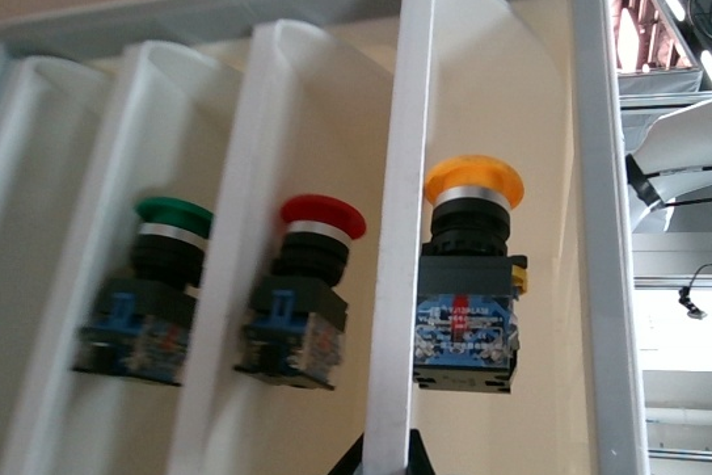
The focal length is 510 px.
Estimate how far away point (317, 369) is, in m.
0.193
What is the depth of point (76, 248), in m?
0.198
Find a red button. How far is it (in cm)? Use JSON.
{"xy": [302, 293], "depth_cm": 19.3}
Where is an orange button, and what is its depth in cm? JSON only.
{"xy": [470, 281], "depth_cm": 16.5}
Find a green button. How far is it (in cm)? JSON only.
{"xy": [150, 293], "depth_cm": 20.0}
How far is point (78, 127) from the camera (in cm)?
25.1
